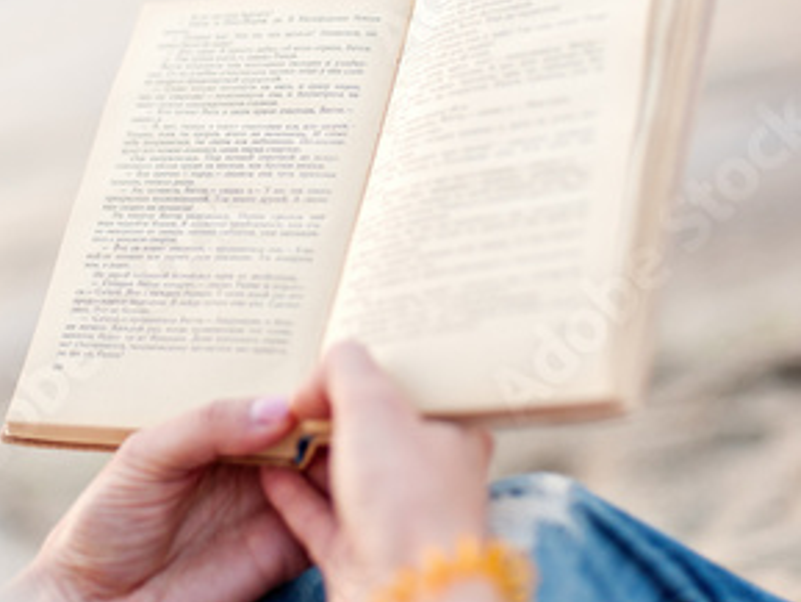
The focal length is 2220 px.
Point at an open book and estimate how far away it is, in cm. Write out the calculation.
Position in the image: (386, 187)
Edge pixels: (31, 348), (702, 48)
Span in the image = √((702 − 31)² + (348 − 48)²) = 735 px
True span ≈ 26.5 cm
Distance from the camera = focal length × true span / span in the image = 2220 × 26.5 / 735 = 80.0 cm
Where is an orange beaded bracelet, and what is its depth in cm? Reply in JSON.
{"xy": [425, 592], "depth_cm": 63.2}
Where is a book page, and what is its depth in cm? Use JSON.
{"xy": [505, 167], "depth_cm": 75.8}
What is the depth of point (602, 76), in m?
0.764
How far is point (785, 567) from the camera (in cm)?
102.3
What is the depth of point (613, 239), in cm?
71.8
